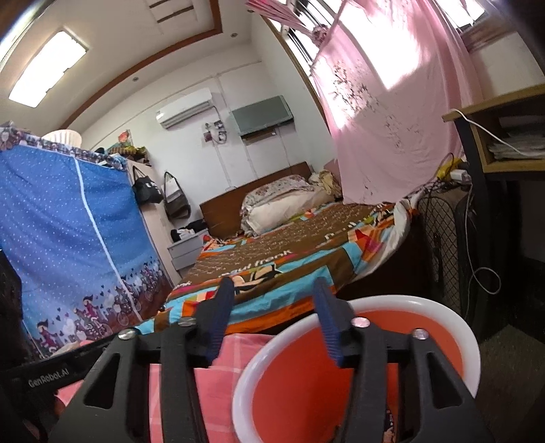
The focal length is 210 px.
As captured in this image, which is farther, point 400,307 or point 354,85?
point 354,85

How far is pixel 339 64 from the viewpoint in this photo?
1042 mm

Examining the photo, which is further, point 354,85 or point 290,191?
point 290,191

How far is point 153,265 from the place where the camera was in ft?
5.30

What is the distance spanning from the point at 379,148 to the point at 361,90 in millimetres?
387

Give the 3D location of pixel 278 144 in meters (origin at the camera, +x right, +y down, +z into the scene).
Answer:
(0.113, -1.065, 2.551)

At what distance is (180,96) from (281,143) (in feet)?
5.40

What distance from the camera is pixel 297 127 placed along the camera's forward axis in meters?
2.46

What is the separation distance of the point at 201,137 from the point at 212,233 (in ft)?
4.18

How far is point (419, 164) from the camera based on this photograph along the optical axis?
2.699 feet

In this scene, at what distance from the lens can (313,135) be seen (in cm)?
210.7

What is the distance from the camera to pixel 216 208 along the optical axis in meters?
2.47

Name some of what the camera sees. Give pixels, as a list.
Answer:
- blue fabric wardrobe [68,232]

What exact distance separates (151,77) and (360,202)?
3.35 meters

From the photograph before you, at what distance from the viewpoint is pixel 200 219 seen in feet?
8.39

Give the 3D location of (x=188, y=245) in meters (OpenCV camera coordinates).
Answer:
(-0.879, 0.190, 2.153)

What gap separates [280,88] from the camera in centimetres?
232.7

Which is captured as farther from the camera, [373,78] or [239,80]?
[239,80]
